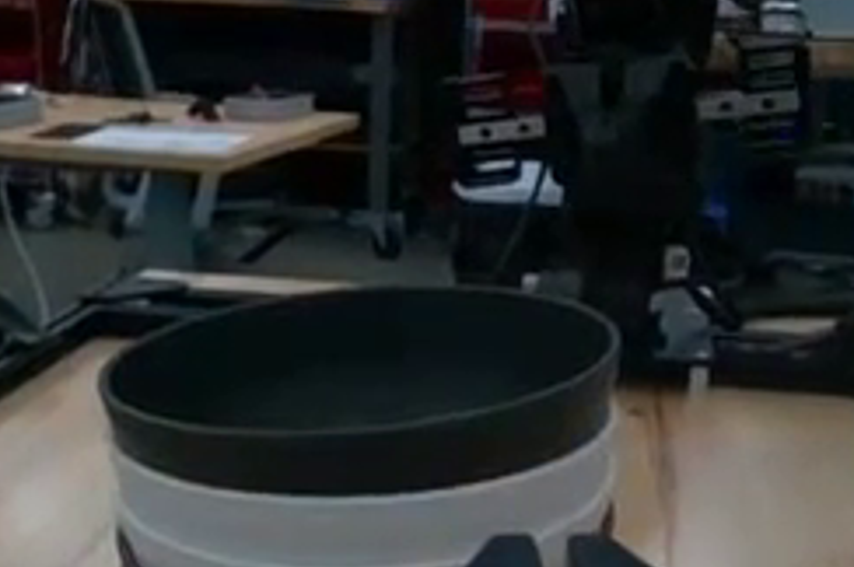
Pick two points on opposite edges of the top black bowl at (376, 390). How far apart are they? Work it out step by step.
Real size ≈ 14.3 cm
Edge pixels: (103, 392), (610, 392)
Apparent size = 610 − 103 = 507 px
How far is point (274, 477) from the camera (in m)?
0.268
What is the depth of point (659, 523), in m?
0.560
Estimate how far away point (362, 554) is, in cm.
27.2
